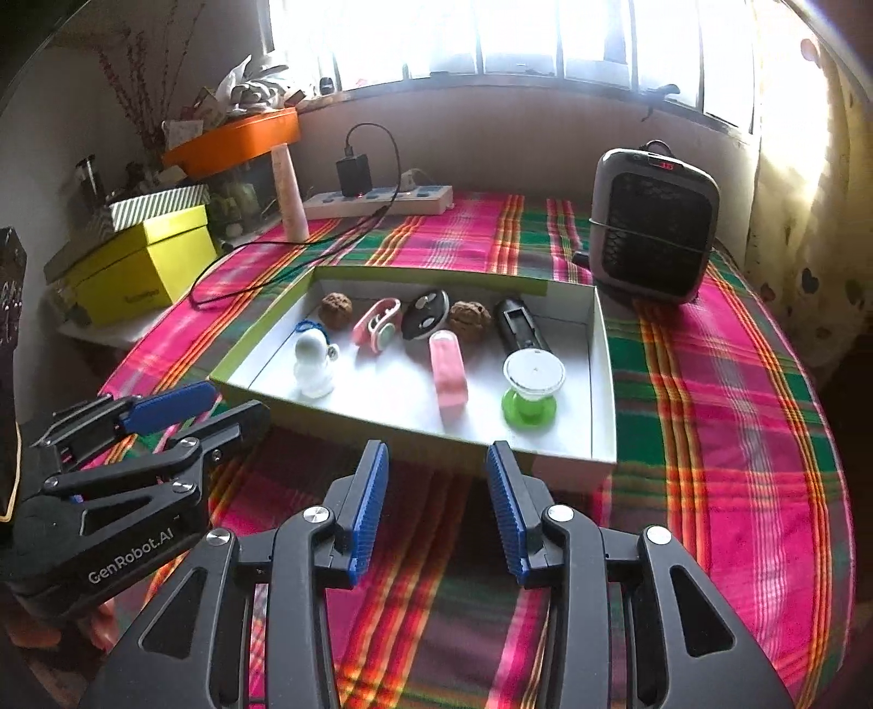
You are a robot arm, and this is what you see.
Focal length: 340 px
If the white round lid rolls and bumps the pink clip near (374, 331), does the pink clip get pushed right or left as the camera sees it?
Left.

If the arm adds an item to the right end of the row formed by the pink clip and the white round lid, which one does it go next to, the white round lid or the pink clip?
The white round lid.

